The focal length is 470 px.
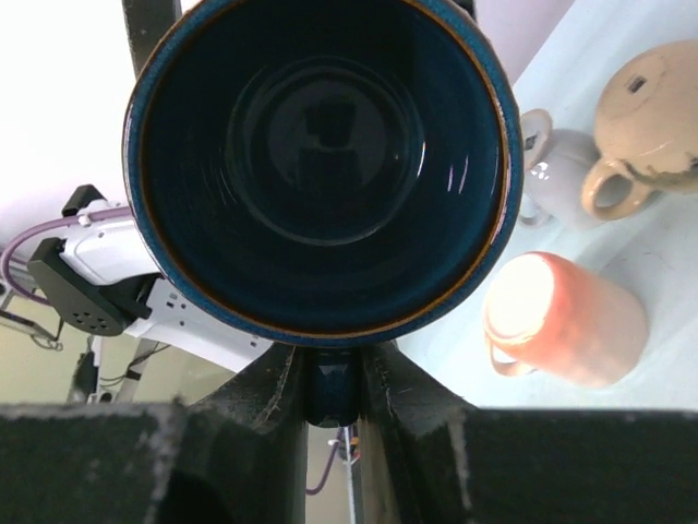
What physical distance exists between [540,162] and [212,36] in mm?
369

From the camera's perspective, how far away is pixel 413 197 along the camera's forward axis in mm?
120

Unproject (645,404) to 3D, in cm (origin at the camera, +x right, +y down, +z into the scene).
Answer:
(20.8, 10.0, 33.1)

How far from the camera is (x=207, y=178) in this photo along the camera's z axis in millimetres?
110

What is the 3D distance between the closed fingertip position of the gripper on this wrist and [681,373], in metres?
0.29

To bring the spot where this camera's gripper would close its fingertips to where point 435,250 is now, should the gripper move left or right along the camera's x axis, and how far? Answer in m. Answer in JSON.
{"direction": "right", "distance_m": 0.025}

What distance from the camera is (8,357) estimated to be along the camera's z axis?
0.98 metres

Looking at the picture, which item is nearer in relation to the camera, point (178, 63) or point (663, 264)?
point (178, 63)

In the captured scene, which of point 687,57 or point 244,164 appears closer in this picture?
point 244,164

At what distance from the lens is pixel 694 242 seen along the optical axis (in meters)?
0.35

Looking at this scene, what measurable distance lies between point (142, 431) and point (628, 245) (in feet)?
1.44

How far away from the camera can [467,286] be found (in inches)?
3.95

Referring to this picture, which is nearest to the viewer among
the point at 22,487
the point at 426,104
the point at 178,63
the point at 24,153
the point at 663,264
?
the point at 22,487

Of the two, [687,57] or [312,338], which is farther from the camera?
[687,57]

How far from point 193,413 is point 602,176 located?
15.68 inches

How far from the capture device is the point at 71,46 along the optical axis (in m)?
0.64

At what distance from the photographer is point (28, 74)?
65.1 centimetres

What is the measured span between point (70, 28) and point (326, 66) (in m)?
0.69

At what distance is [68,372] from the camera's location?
3.302 feet

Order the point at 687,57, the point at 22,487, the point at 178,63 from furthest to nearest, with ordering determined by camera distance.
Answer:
the point at 687,57 → the point at 178,63 → the point at 22,487

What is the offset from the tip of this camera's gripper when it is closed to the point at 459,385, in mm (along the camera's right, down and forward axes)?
(125, 117, 364)

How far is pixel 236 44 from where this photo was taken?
0.321 feet

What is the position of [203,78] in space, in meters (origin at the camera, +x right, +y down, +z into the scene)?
(-0.031, -0.039, 0.099)

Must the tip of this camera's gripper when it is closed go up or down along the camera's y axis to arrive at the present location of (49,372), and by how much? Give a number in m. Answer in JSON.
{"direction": "down", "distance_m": 0.225}

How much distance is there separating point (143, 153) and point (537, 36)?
0.74m

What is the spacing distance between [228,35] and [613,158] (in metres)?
0.34

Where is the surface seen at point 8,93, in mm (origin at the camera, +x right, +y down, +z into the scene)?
(-496, -245, 663)
